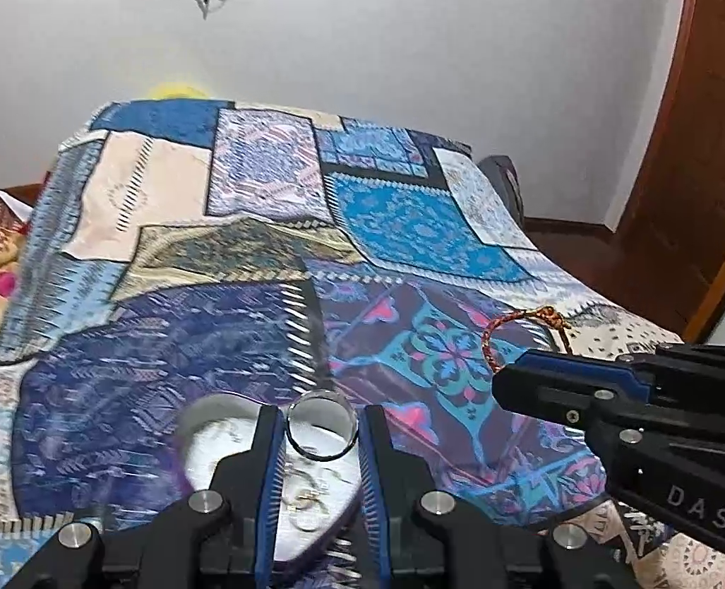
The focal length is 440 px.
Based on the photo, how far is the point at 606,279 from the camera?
182.3 cm

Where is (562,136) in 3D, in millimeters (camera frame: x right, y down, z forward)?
(917, -714, 1725)

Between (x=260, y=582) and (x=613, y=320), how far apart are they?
43.6 cm

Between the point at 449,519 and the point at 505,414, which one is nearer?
the point at 449,519

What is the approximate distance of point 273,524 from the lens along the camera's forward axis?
77 millimetres

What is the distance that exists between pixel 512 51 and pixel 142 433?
5.700 ft

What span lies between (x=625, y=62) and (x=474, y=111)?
0.893 m

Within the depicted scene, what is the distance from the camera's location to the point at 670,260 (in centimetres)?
166.6

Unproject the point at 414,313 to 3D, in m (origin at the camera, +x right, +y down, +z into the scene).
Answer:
(0.041, 0.015, 0.338)

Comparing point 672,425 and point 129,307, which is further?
point 129,307

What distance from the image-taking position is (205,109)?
0.685m

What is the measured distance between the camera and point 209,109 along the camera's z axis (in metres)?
0.689

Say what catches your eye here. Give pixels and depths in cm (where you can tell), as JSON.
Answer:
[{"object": "bracelet", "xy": [500, 329]}, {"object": "heart-shaped jewelry box", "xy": [210, 432], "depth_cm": 21.1}, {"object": "clear bangle", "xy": [320, 434]}, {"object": "patchwork bedspread", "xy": [393, 224], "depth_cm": 61.3}]

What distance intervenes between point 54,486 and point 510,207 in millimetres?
1617

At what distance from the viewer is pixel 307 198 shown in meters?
0.606

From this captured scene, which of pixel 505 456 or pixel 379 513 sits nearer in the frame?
pixel 379 513

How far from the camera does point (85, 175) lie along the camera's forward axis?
47.8cm

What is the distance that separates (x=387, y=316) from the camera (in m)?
0.326
